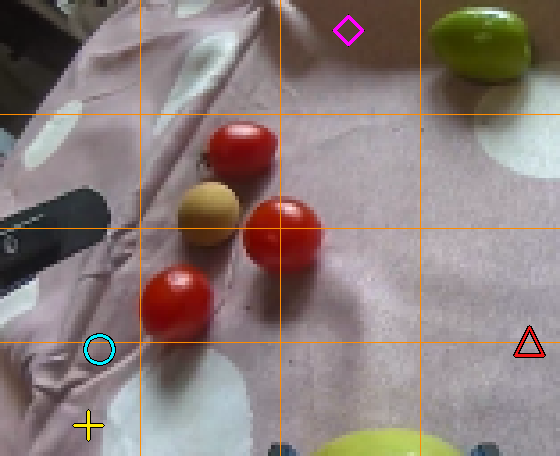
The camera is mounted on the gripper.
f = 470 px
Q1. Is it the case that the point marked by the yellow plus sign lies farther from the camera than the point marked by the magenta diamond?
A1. nope

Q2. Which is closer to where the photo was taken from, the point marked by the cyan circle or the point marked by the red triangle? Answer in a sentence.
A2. The point marked by the red triangle is nearer.

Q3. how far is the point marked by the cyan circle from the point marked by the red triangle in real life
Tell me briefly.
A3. roughly 16.1cm

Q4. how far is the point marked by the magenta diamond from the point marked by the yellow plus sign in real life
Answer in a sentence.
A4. It's about 21.8cm.

